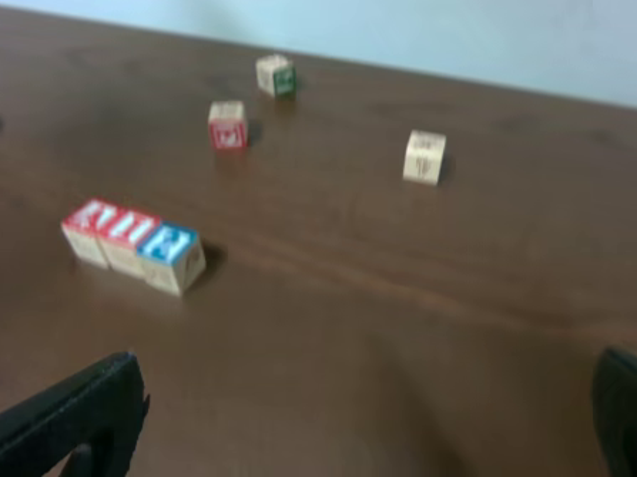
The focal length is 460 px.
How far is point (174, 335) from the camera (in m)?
0.280
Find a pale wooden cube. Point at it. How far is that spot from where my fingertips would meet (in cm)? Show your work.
Where the fingertips would meet: pixel (359, 388), depth ~ 9.5 cm
Pale wooden cube: pixel (227, 121), depth ~ 41.0 cm
Ahead = object depth - fingertip depth = 41.0 - 9.5 = 31.5 cm
Right of the fingertips ~ -11.8 cm
Down from the fingertips ~ -12.1 cm
Distance = sqrt(ahead**2 + right**2 + down**2) = sqrt(31.5**2 + (-11.8)**2 + (-12.1)**2) = 35.7 cm
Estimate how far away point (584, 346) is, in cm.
28.5
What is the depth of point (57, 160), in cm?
40.4
